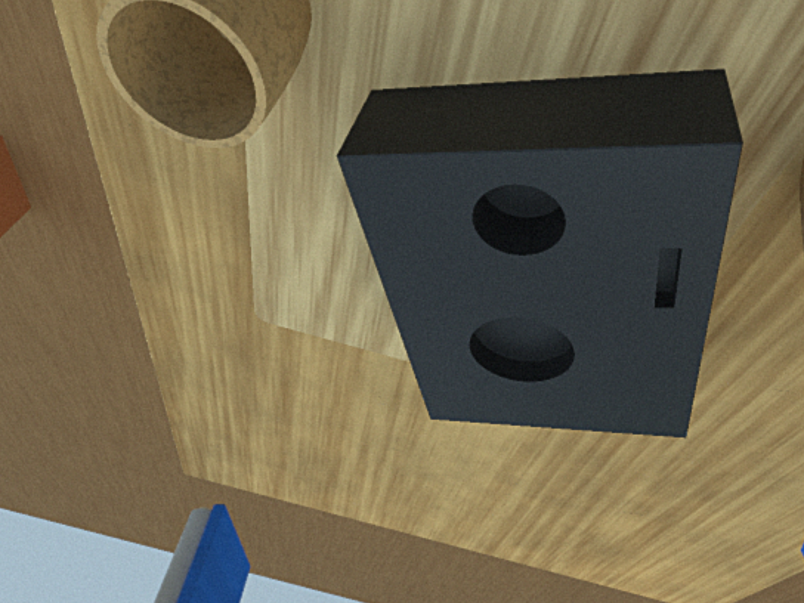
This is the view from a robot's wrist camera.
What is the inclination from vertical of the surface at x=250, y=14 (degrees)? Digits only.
1
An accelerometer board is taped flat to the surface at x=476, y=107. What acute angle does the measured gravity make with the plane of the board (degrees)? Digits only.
0
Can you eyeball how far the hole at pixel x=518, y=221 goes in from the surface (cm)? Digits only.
2.2
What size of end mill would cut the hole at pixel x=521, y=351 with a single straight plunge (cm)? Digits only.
4.7
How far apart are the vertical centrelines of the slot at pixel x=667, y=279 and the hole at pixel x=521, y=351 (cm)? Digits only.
7.6
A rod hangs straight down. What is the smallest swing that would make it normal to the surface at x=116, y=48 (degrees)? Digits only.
89
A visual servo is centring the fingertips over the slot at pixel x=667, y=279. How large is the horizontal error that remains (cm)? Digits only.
6.8
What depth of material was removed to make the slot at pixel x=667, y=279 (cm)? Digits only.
0.9
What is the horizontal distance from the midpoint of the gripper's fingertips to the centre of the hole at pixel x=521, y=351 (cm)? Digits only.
10.8
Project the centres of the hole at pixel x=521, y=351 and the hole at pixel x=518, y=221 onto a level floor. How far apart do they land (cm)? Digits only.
7.7
